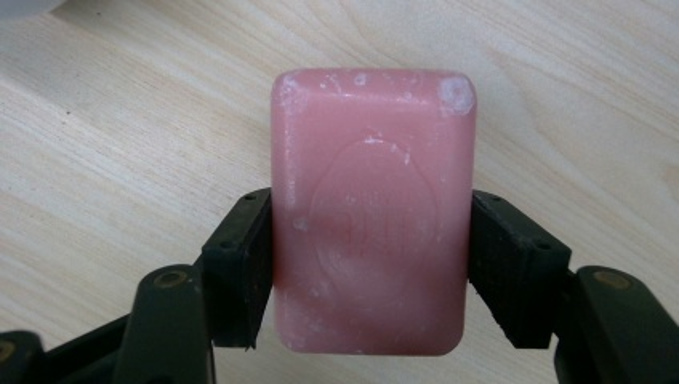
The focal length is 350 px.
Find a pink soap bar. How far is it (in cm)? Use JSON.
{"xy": [373, 125], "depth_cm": 8.0}
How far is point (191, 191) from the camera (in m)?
0.15
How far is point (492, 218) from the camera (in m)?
0.08
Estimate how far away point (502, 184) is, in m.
0.15
